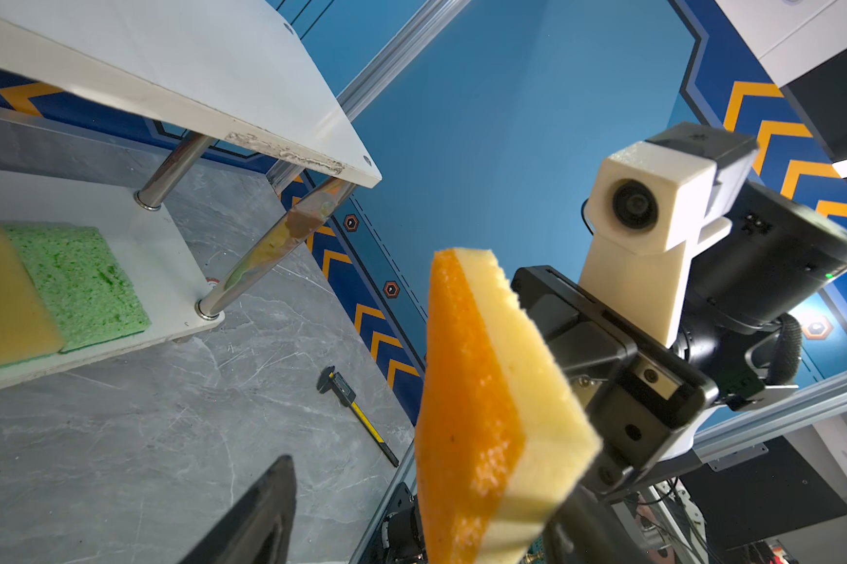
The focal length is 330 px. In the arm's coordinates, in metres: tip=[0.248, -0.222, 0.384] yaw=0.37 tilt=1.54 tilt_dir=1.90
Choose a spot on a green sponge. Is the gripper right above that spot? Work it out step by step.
Green sponge: at (82, 283)
Going straight down, the gripper lands: below the picture
Offset right in the picture ≈ -0.146 m
Offset up in the picture ≈ 0.218 m
Picture right, in the arm's axes = (cos(yaw), sin(yaw)) = (cos(0.37), sin(0.37)) = (0.932, 0.362)
Picture up, in the arm's axes = (-sin(yaw), cos(yaw)) = (-0.362, 0.932)
Move = offset right × picture right + offset up × picture up = -0.146 × (0.932, 0.362) + 0.218 × (-0.362, 0.932) = (-0.215, 0.150) m
Target = tip + move = (0.248, -0.222) + (-0.215, 0.150) = (0.033, -0.072) m
Distance to move = √((-0.215)² + 0.150²) = 0.262 m
Lined up (within 0.02 m)? 0.262 ≥ 0.02, so no
